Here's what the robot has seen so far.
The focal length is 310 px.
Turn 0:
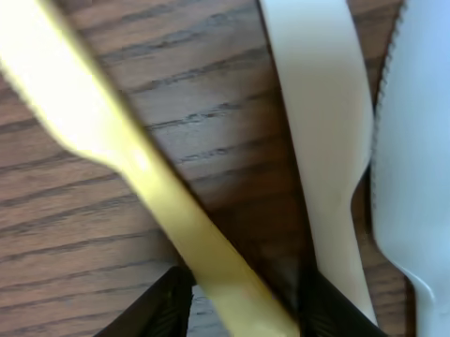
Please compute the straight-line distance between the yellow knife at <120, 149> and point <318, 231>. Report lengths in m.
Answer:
My estimate is 0.061 meters.
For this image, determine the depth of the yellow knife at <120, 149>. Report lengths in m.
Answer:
Its depth is about 0.086 meters.
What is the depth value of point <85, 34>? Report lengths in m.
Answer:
Around 0.081 meters.
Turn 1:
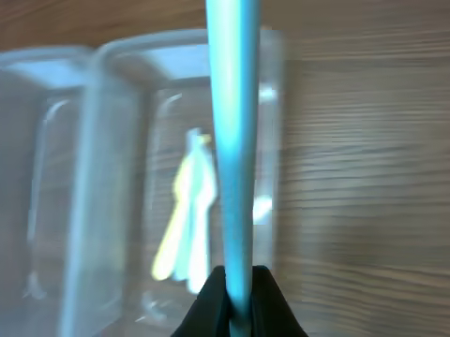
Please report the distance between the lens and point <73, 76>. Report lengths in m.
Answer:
It's 0.383 meters away.
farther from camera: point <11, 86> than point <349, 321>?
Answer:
yes
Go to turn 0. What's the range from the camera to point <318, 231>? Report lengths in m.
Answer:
0.088 meters, roughly.
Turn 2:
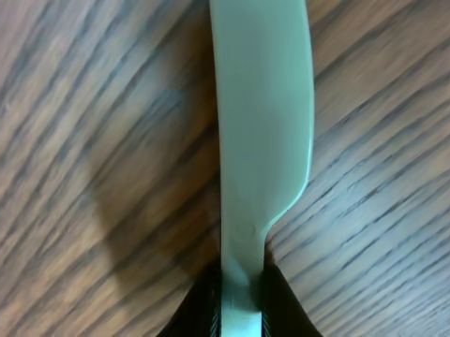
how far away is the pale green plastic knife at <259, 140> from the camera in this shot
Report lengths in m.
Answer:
Around 0.074 meters.
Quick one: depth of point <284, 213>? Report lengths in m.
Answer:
It's 0.083 meters away.
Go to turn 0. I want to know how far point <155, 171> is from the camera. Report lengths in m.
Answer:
Roughly 0.087 meters from the viewpoint.
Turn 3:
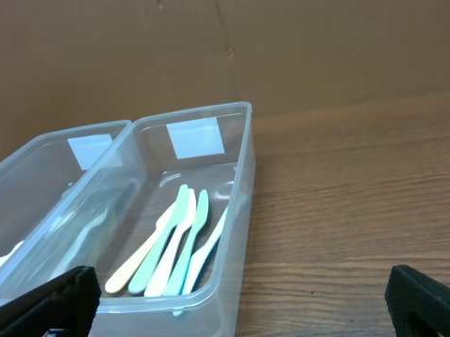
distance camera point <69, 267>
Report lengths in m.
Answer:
Estimated at 0.336 meters.
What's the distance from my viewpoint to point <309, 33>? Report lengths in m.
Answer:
About 0.535 meters.
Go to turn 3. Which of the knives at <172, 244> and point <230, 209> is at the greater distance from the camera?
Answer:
The more distant is the knives at <172, 244>.
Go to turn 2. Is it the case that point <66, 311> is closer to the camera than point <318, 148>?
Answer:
no
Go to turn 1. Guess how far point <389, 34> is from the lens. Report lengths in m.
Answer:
0.308 meters, roughly.
